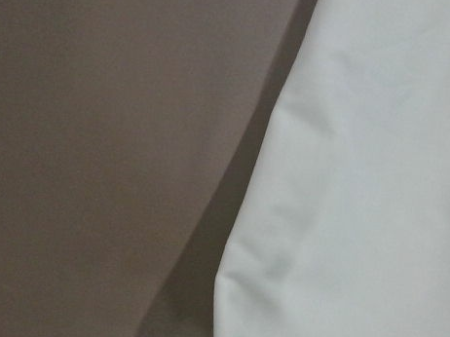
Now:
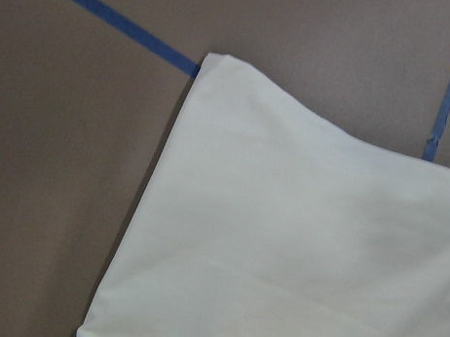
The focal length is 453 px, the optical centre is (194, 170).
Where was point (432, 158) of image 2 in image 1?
out of view
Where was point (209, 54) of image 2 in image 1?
out of view
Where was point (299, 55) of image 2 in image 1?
out of view
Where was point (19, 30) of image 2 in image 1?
out of view
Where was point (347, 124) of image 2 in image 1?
out of view
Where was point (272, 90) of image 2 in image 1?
out of view
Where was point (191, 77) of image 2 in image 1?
out of view
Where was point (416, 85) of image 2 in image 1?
out of view
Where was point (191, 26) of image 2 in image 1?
out of view
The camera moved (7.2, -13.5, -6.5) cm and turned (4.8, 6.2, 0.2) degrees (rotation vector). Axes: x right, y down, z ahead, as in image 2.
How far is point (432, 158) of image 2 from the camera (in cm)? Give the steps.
Same point in image 1: out of view, so can't triangulate
Depth by eye ≈ 34.8 cm
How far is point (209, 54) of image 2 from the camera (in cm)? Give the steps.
Same point in image 1: out of view, so can't triangulate
Depth by eye ≈ 30.9 cm
